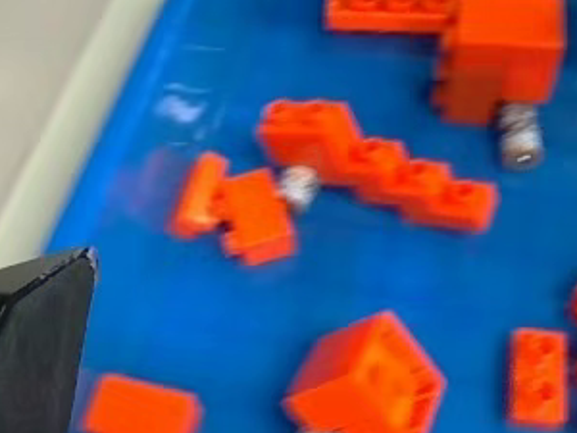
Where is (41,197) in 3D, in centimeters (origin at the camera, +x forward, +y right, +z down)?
(28.4, -9.2, -0.7)

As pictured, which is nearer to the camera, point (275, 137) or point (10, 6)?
point (275, 137)

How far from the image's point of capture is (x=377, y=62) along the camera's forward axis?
1.017 feet

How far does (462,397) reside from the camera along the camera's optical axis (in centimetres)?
23.2

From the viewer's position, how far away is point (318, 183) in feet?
0.895

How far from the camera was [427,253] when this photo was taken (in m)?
0.261

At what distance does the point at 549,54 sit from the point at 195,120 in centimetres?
12.5

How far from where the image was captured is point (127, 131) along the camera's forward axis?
0.230m

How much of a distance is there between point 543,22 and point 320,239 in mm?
107

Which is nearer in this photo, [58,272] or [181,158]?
[58,272]

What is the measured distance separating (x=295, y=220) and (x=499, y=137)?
8.4 centimetres

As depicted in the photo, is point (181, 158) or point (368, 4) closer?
point (181, 158)

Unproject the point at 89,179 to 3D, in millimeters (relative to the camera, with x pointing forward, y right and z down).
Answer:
(221, -58, -11)

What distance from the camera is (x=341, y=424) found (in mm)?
206

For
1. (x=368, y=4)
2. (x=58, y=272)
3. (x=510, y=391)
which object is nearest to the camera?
(x=58, y=272)

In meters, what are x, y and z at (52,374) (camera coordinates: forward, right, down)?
(0.083, -0.026, 0.017)

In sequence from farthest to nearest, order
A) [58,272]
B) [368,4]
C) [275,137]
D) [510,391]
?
1. [368,4]
2. [275,137]
3. [510,391]
4. [58,272]

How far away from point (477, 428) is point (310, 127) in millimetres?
109

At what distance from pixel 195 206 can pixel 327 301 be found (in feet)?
0.183

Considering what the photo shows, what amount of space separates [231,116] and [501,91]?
10.1cm

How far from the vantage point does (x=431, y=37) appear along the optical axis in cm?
31.5

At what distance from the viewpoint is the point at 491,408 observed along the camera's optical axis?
0.229 meters

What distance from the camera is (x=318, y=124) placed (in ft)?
0.834
